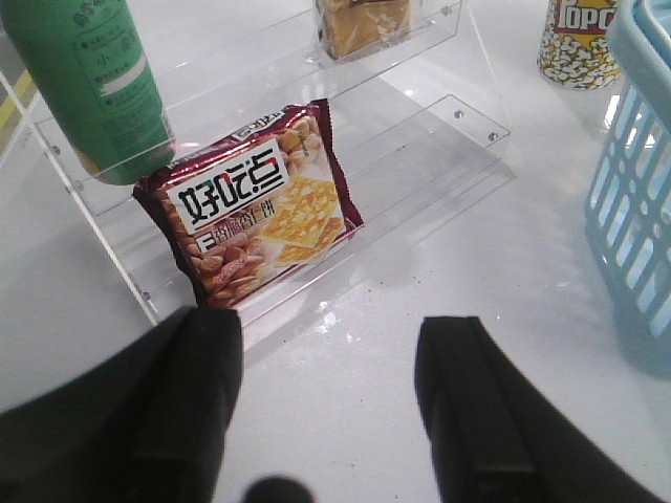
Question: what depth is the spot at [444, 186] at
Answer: approximately 481 mm

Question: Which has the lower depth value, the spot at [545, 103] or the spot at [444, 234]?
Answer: the spot at [444, 234]

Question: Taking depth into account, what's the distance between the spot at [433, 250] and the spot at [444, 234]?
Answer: approximately 21 mm

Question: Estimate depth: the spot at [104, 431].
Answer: approximately 70 mm

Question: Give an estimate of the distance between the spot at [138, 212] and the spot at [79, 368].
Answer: approximately 152 mm

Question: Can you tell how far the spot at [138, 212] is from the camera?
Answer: approximately 479 mm

